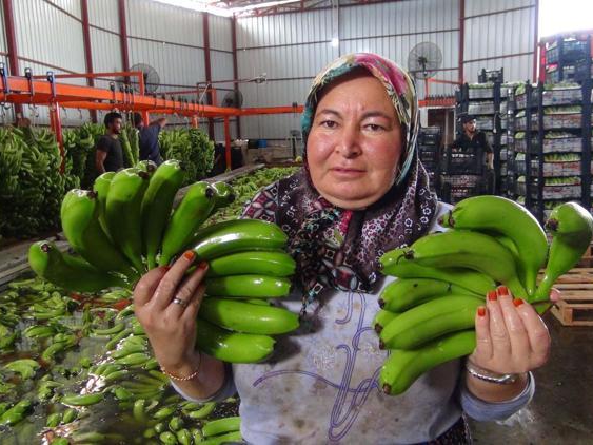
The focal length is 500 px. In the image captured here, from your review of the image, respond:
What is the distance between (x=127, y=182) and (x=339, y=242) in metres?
0.61

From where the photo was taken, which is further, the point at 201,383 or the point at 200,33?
the point at 200,33

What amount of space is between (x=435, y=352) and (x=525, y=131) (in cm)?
669

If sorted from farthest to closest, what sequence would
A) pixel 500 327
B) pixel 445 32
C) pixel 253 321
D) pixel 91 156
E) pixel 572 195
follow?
pixel 445 32 → pixel 91 156 → pixel 572 195 → pixel 253 321 → pixel 500 327

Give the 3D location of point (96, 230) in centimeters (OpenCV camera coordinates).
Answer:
(-50, 2, 123)

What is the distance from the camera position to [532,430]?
114 inches

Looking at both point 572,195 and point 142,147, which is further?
point 142,147

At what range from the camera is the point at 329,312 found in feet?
4.77

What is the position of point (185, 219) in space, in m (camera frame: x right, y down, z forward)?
(-0.28, -0.01, 1.27)

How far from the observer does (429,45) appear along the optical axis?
15190mm

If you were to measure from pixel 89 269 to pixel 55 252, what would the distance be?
0.14 meters

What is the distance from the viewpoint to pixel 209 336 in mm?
1347

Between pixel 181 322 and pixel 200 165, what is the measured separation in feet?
40.6

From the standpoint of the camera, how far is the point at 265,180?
416 inches

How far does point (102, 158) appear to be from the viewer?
24.1ft

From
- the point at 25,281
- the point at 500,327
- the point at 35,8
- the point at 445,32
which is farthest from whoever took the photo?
the point at 445,32

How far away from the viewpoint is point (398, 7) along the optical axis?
21.2 m

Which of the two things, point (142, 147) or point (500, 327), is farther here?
point (142, 147)

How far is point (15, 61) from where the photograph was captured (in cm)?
1304

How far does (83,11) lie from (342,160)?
18220 millimetres

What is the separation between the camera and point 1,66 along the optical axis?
14.6 feet

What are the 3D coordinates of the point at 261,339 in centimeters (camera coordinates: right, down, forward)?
(-9, 31, 130)

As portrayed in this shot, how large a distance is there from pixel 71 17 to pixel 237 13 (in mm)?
8884
